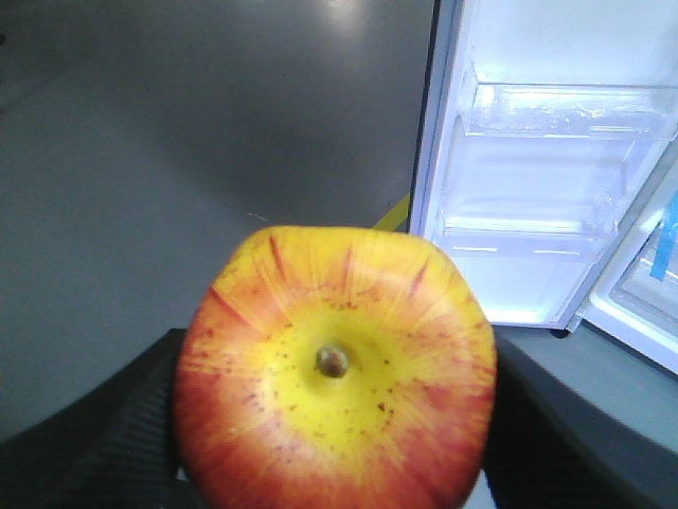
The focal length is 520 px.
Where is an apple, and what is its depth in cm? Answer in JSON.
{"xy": [337, 365], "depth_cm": 10.0}
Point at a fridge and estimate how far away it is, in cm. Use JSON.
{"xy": [547, 174], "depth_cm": 84.6}
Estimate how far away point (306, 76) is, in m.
1.964
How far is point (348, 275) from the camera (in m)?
0.104
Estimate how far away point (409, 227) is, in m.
0.985
